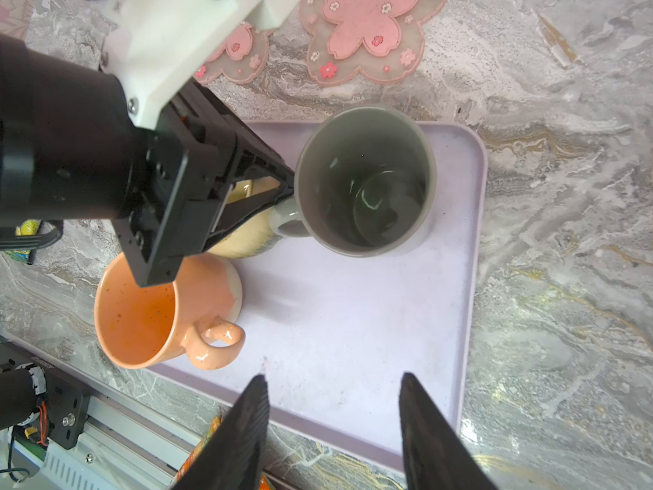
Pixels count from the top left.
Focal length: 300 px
how far from the tray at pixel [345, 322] are the gripper tips right now 7.2 in
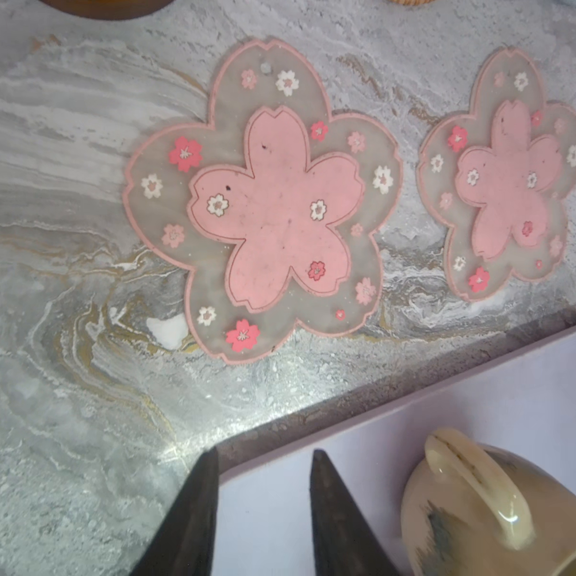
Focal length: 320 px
how far from the tray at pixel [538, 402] are the gripper tips right now 11.5 in
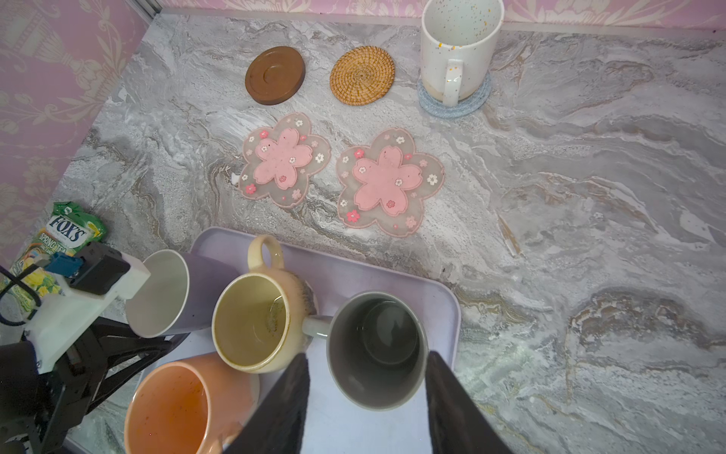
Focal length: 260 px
how far from the woven coaster at pixel [364, 71] are the gripper tips right now 16.8 in
